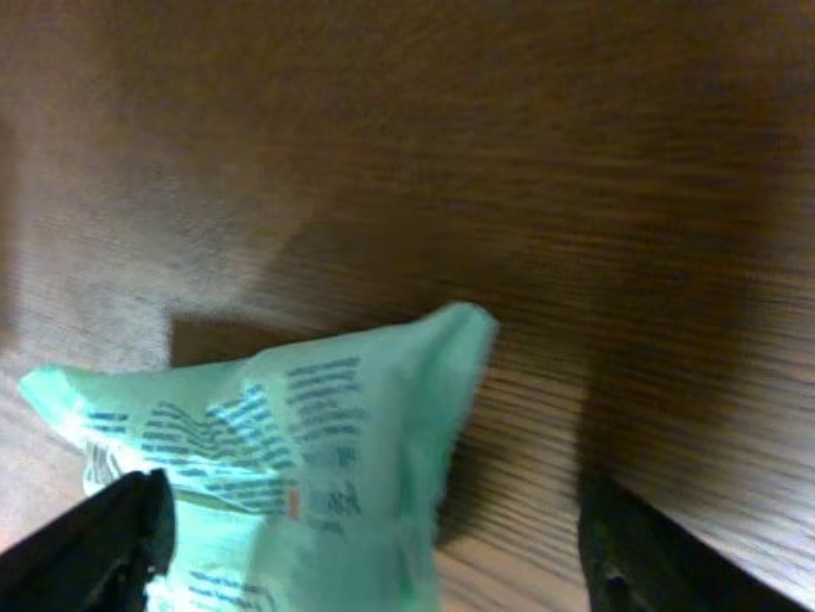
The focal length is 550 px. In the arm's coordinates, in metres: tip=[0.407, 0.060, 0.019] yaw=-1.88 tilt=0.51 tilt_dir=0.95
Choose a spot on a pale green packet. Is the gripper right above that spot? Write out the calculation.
Pale green packet: at (299, 436)
Spot straight below the gripper: (373, 490)
Gap right in the picture ≈ -0.016 m
Gap up in the picture ≈ 0.007 m
Picture right, in the arm's axes = (cos(yaw), sin(yaw)) = (cos(-1.88), sin(-1.88)) = (-0.304, -0.953)
Picture up, in the arm's axes = (-sin(yaw), cos(yaw)) = (0.953, -0.304)
Move = gap right × picture right + gap up × picture up = -0.016 × (-0.304, -0.953) + 0.007 × (0.953, -0.304) = (0.012, 0.013) m
Target = tip + move = (0.407, 0.060) + (0.012, 0.013) = (0.419, 0.073) m
Distance to move = √(0.012² + 0.013²) = 0.018 m
Lined up (within 0.02 m)? 0.018 < 0.02, so yes
